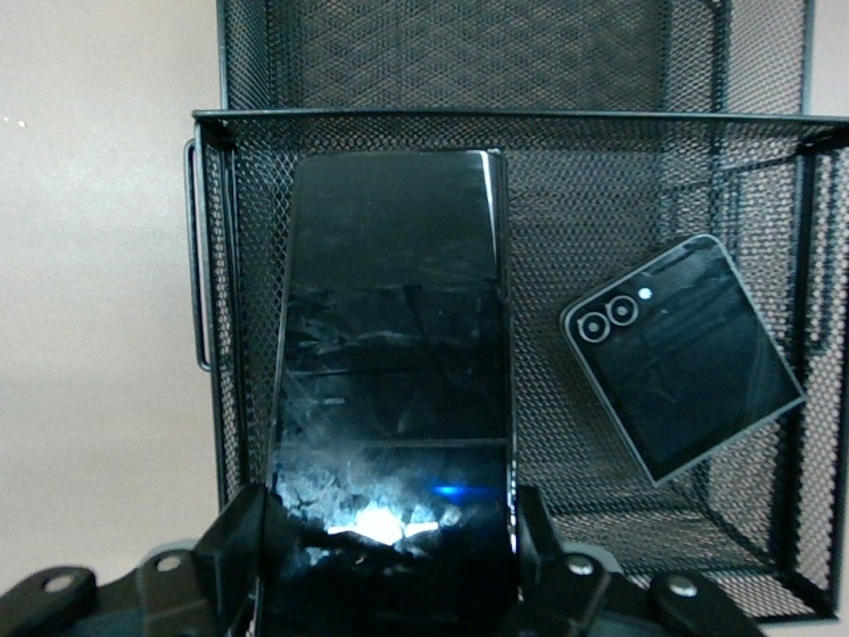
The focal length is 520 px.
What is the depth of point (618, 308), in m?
0.20
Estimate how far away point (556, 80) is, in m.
0.33
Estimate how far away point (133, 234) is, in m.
0.32
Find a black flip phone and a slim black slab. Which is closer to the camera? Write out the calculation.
Black flip phone: at (682, 358), depth ≈ 20.6 cm
Slim black slab: at (393, 398), depth ≈ 14.0 cm
Comparison: 14.0 < 20.6
Closer to the camera: slim black slab
